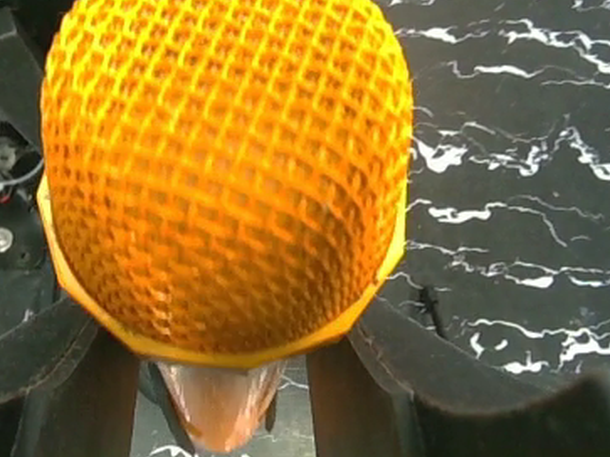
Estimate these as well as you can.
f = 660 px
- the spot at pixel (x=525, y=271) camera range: 22.8 in.
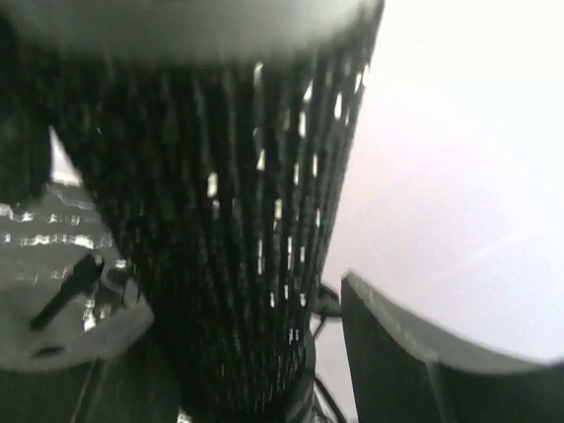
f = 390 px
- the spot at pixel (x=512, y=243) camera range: 23.1 in.
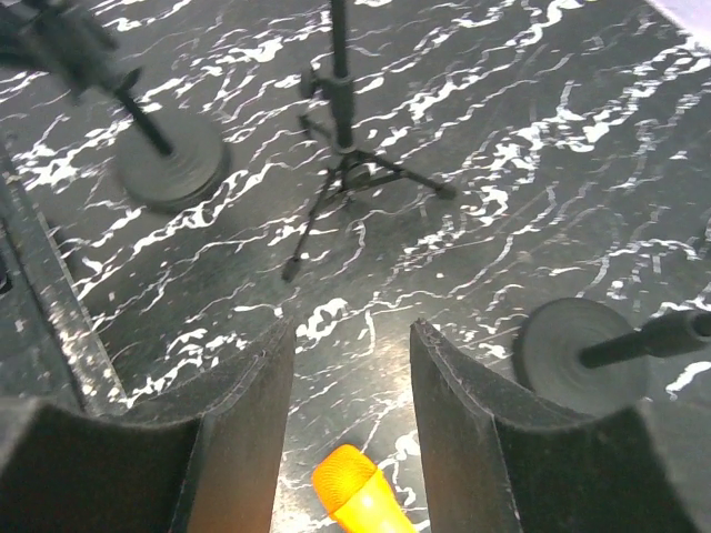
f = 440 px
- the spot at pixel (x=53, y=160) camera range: 17.6 in.
